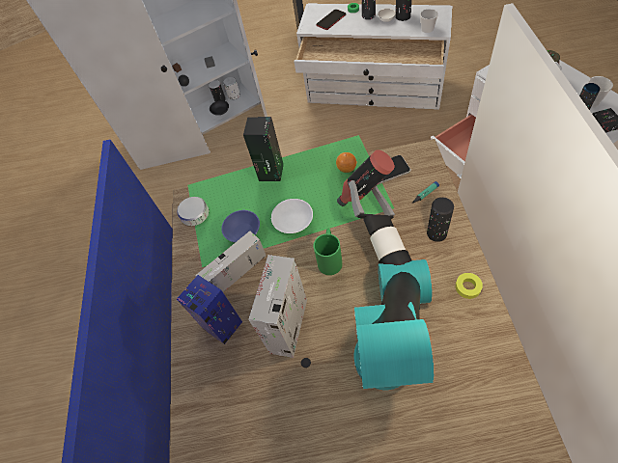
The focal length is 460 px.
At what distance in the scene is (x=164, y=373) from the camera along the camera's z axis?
126.4cm

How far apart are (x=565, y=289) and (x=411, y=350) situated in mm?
539

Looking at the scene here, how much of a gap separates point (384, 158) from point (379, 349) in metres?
0.587

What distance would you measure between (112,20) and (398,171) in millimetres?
1315

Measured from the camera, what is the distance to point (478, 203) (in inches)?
57.83

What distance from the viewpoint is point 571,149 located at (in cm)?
90.0

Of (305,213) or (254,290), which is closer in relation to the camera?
(254,290)

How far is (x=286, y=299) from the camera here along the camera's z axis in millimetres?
942

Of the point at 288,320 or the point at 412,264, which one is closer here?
the point at 288,320

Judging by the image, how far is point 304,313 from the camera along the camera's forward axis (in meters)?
1.132

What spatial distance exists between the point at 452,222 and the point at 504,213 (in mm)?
183

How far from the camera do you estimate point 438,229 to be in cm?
113.7

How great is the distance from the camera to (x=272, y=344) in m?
1.018

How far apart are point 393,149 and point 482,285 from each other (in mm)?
505

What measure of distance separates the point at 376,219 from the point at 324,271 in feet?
0.611

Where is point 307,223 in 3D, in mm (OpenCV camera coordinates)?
(-3, -22, 1258)

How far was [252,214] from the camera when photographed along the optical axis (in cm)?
127.7

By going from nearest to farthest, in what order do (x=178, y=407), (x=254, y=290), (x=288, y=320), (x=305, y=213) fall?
(x=288, y=320) < (x=178, y=407) < (x=254, y=290) < (x=305, y=213)

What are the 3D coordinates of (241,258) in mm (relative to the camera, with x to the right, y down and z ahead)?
(-168, 67, 1156)

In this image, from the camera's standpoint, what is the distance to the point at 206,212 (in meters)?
1.311

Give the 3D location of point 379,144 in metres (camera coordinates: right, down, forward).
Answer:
(0.371, -0.461, 2.393)

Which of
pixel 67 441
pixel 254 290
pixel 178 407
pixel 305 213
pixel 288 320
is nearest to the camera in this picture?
pixel 67 441
